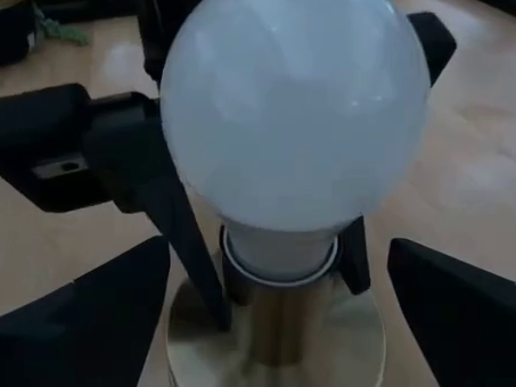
Input: Distance between end-effector fingertips and the lightbulb at pixel (x=286, y=125)?
a) 0.33 m
b) 0.05 m
c) 0.09 m
d) 0.18 m
Output: b) 0.05 m
